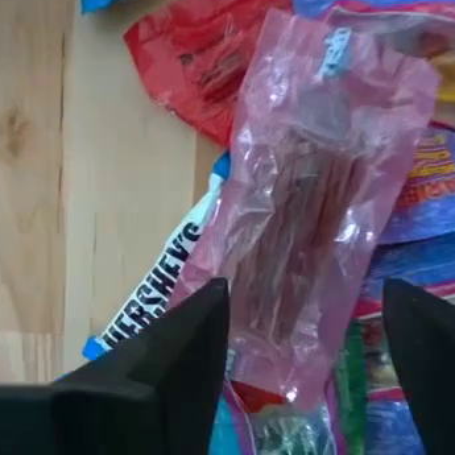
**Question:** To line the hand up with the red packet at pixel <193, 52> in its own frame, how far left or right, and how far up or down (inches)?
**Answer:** left 1.4 inches / up 2.4 inches

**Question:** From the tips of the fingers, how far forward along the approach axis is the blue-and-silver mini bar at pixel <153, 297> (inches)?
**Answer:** 1.1 inches

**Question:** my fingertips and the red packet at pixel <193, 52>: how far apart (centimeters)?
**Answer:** 8.5 centimeters

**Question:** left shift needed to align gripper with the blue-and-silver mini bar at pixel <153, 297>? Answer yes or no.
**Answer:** yes

